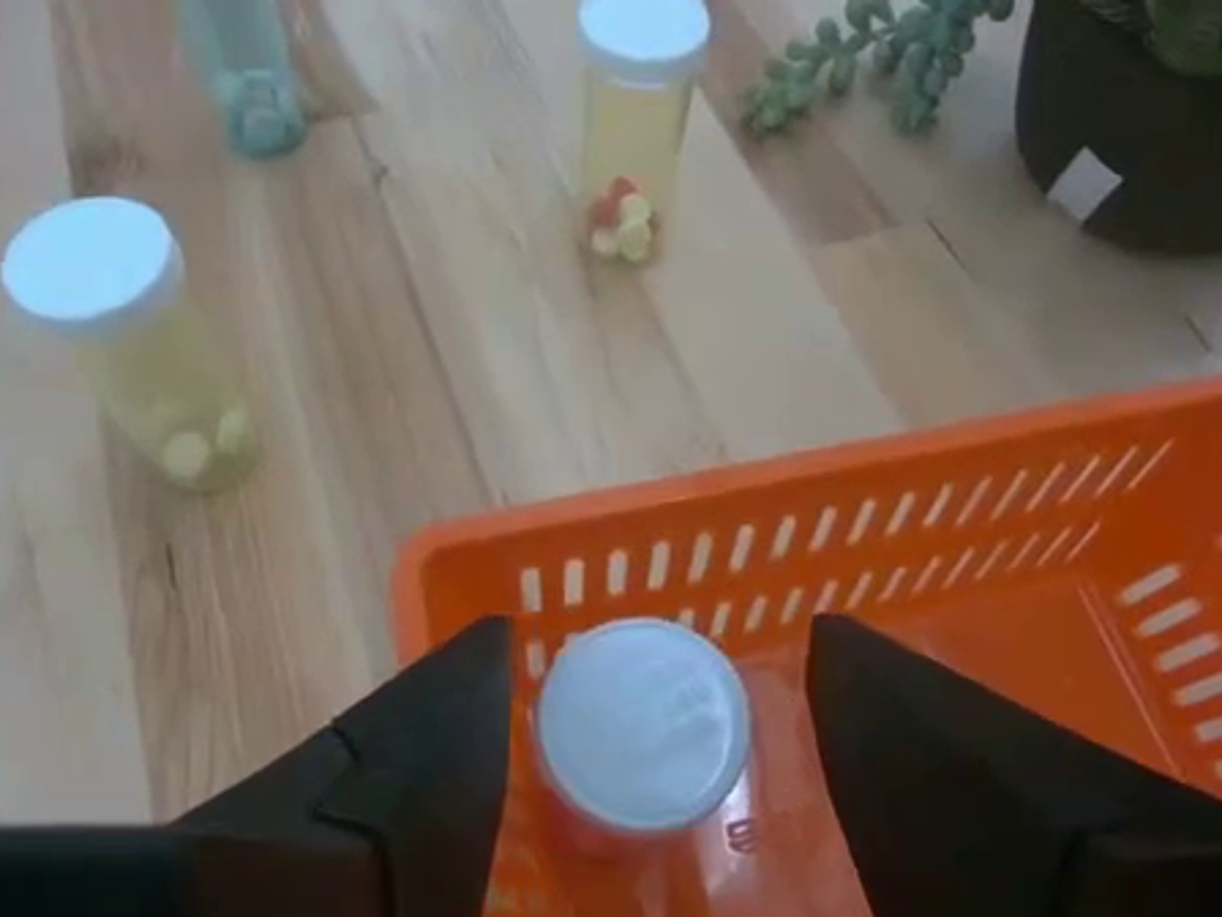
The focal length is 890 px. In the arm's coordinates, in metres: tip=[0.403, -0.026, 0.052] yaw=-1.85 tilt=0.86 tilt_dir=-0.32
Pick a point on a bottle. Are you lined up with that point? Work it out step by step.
Bottle: at (94, 274)
Where the gripper would land if lowered straight down: (660, 652)
Offset right in the picture ~ -0.087 m
Offset up in the picture ~ 0.061 m
Picture right, in the arm's axes = (cos(yaw), sin(yaw)) = (cos(-1.85), sin(-1.85)) = (-0.276, -0.961)
Picture up, in the arm's axes = (-sin(yaw), cos(yaw)) = (0.961, -0.276)
Move = offset right * picture right + offset up * picture up = -0.087 * (-0.276, -0.961) + 0.061 * (0.961, -0.276) = (0.083, 0.067) m
Goal = tip + move = (0.403, -0.026) + (0.083, 0.067) = (0.486, 0.041) m
Length of the move = sqrt(0.083**2 + 0.067**2) = 0.107 m
Lined up (within 0.02 m)? 0.107 >= 0.02, so no
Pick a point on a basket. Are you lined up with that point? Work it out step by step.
Basket: at (1155, 555)
Where the gripper would land if lowered straight down: (660, 652)
Offset right in the picture ~ 0.104 m
Offset up in the picture ~ 0.035 m
Picture right, in the arm's axes = (cos(yaw), sin(yaw)) = (cos(-1.85), sin(-1.85)) = (-0.276, -0.961)
Picture up, in the arm's axes = (-sin(yaw), cos(yaw)) = (0.961, -0.276)
Move = offset right * picture right + offset up * picture up = 0.104 * (-0.276, -0.961) + 0.035 * (0.961, -0.276) = (0.005, -0.110) m
Goal = tip + move = (0.403, -0.026) + (0.005, -0.110) = (0.408, -0.136) m
Length of the move = sqrt(0.005**2 + (-0.110)**2) = 0.110 m
Lined up (within 0.02 m)? 0.110 >= 0.02, so no
